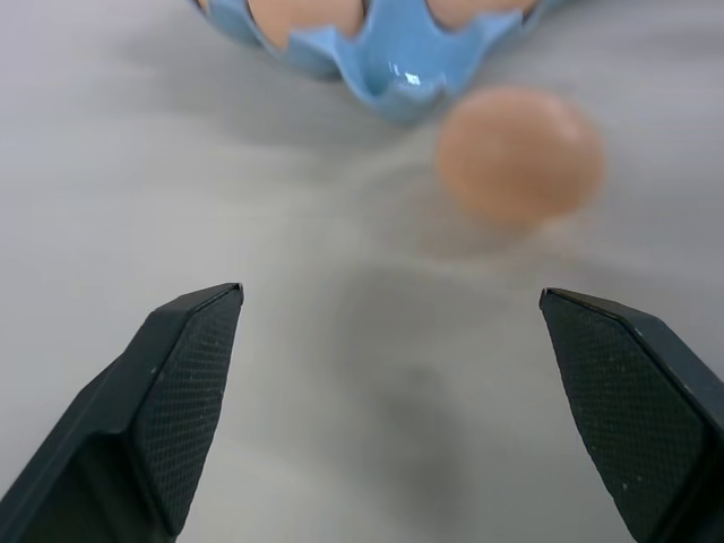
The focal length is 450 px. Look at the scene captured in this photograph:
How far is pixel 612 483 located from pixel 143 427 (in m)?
0.074

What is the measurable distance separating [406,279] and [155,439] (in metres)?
0.091

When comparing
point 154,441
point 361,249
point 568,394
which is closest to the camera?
point 154,441

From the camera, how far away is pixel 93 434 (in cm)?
5.5

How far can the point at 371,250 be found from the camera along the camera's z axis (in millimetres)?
146

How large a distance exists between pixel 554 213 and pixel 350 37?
0.100m

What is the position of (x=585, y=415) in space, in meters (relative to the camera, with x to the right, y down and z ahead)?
(0.042, 0.027, 0.084)

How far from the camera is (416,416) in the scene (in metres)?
0.116

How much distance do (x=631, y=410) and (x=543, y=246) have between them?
0.079 meters

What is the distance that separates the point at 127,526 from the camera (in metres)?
0.060

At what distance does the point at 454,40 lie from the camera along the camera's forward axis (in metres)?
0.172

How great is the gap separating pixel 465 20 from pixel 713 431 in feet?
0.538

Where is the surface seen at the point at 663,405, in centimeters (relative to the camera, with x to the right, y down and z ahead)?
(4.4, 1.9, 6.4)

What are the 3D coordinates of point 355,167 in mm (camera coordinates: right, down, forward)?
(-2, -40, 169)

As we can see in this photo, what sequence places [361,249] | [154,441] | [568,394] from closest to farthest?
[154,441] < [568,394] < [361,249]

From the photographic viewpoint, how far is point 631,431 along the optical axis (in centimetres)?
7.0

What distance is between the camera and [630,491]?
0.070m

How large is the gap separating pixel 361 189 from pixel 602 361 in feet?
0.343

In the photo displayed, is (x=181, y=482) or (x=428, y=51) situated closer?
(x=181, y=482)

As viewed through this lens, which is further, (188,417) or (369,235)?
(369,235)

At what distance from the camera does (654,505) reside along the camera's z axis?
6.5 cm

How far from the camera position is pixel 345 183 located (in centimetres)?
16.5
